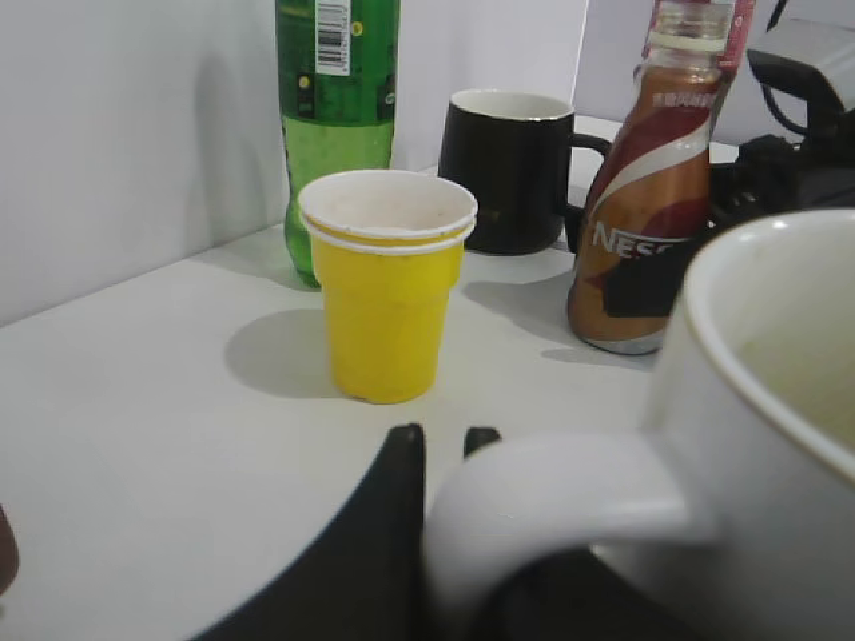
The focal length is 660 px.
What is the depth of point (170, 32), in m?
0.334
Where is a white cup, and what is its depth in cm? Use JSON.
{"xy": [719, 508], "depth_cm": 7.2}
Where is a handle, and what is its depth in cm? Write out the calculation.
Pixel: (529, 500)
Opposite edges: (424, 559), (663, 467)
Apparent span = √((663 - 424)² + (559 - 467)²) = 256 px
Physical span ≈ 2.9 cm
Depth = focal length · physical span / apparent span = 660 · 2.9 / 256 = 7.5 cm
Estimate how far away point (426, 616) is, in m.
0.079
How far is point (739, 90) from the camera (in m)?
0.699
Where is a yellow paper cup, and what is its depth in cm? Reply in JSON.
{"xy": [381, 207], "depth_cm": 29.3}
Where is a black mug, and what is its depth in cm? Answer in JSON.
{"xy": [509, 140], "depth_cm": 38.9}
